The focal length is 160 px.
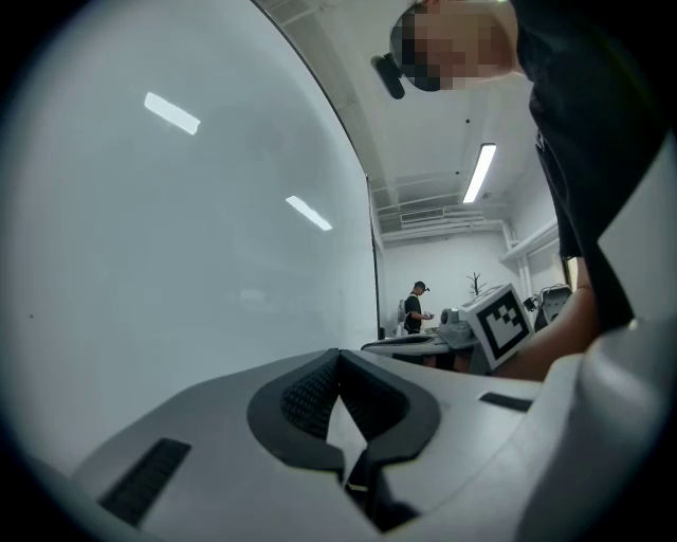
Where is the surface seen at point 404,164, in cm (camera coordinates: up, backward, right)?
(194.6, -246.3, 117.8)

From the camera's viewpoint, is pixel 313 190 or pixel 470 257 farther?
pixel 470 257

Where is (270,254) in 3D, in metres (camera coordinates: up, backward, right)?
(0.017, -0.147, -0.067)

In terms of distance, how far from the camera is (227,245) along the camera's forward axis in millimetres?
108

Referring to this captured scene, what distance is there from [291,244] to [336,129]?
16.30 inches

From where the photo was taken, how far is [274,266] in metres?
0.15

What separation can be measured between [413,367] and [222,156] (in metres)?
0.20

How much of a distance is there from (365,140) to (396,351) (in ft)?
9.48

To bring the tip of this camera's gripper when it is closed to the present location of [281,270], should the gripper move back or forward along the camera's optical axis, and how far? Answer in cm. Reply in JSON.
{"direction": "forward", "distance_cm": 5.0}

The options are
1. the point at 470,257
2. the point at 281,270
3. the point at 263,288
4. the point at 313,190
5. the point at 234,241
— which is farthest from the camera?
the point at 470,257

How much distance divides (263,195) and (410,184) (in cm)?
364.7

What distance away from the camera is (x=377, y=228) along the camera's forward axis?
3.44 m

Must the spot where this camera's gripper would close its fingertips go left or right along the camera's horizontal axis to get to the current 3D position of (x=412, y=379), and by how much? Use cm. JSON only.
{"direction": "right", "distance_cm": 2.6}

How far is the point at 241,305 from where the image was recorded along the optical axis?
11.4 cm

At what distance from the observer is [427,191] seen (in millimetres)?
3055

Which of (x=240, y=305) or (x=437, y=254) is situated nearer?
(x=240, y=305)

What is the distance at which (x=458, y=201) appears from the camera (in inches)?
121.59

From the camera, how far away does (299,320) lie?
0.18m

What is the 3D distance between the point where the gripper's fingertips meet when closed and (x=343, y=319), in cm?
17.3

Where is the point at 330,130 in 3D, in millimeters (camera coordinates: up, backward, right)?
(349, -319, -22)

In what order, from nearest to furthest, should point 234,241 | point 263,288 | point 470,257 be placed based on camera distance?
1. point 234,241
2. point 263,288
3. point 470,257

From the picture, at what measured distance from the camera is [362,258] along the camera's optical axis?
417 millimetres

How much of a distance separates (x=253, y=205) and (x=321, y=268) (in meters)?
0.13

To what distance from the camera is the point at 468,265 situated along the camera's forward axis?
3.14 meters

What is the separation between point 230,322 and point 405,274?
12.779 ft

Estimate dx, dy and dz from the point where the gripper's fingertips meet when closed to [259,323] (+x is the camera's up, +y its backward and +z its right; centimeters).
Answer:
(0.8, -1.7, -7.8)

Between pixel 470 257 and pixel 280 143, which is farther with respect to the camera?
pixel 470 257
